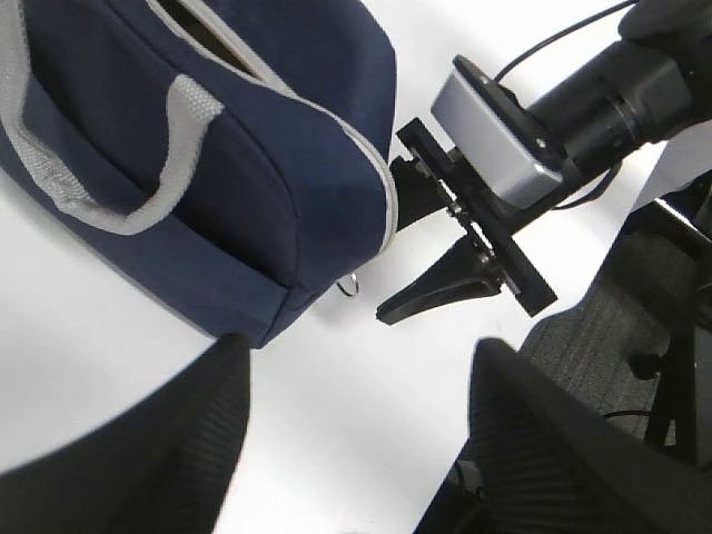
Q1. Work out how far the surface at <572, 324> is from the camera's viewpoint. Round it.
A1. Around 47 inches

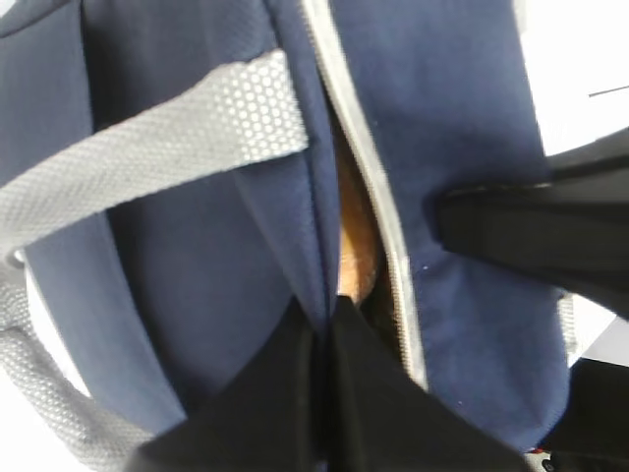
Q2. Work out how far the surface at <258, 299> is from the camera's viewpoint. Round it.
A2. Around 5 inches

